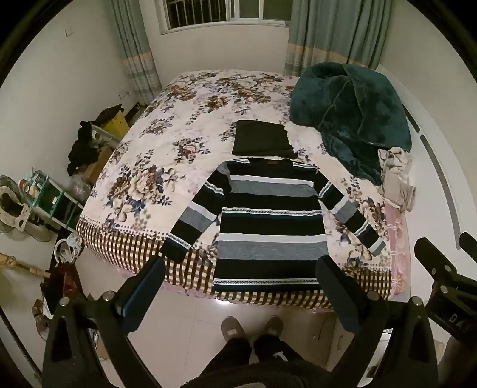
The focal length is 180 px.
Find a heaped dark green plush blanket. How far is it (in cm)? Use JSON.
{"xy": [352, 116], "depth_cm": 82.5}
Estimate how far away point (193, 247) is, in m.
0.68
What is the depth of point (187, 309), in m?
0.95
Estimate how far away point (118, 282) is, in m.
1.01
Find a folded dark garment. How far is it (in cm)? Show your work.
Pixel: (262, 139)
Opposite edges: (234, 137), (288, 140)
Size in the image = √((288 − 234)² + (140 − 137)²) = 54 px
Real size ≈ 28.5 cm
Depth = focal length × real size ÷ size in the image = 180 × 28.5 ÷ 54 = 95.0 cm
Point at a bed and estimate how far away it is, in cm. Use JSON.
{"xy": [209, 98], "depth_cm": 112.5}
